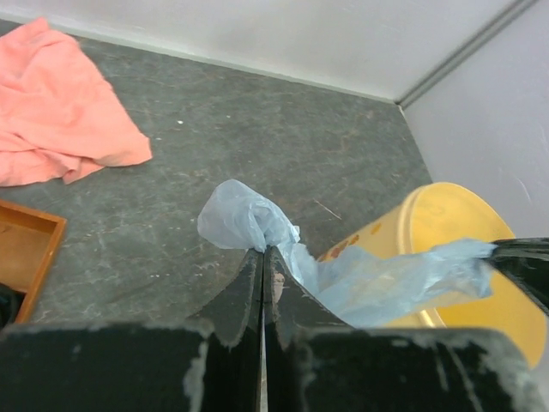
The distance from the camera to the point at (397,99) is 1.02 m.
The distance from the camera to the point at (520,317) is 0.47 m.
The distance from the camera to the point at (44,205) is 0.46 m.
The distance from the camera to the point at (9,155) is 0.45 m.
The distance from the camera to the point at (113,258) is 0.48 m.
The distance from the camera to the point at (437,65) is 0.94 m.
